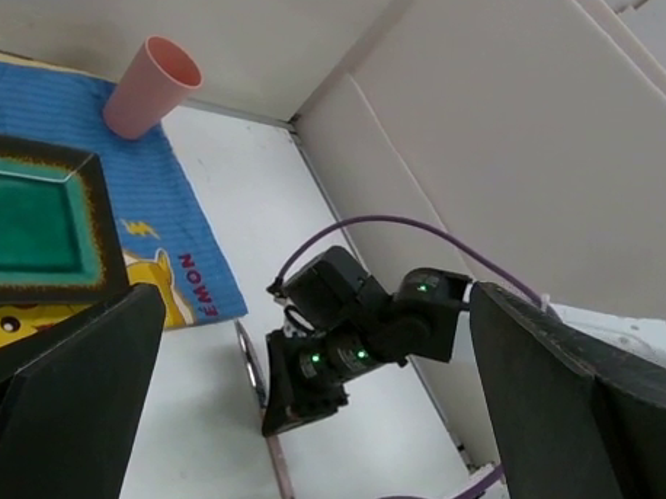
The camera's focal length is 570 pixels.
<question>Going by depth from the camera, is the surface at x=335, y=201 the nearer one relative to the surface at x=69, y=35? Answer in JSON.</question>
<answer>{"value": false}</answer>
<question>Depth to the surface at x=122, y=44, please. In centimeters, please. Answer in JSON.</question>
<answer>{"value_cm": 80}</answer>
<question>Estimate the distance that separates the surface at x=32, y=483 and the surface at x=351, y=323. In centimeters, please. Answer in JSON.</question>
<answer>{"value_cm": 45}</answer>
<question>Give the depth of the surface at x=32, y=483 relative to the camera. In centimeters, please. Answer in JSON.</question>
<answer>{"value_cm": 9}</answer>
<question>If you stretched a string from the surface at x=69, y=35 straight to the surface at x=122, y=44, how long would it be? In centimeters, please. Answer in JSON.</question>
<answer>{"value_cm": 8}</answer>
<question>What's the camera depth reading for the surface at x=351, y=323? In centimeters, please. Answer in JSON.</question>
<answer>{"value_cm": 54}</answer>
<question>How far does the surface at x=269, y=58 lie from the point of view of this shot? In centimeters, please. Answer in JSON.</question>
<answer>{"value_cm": 97}</answer>
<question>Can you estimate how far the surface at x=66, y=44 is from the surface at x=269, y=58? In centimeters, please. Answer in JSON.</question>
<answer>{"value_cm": 34}</answer>
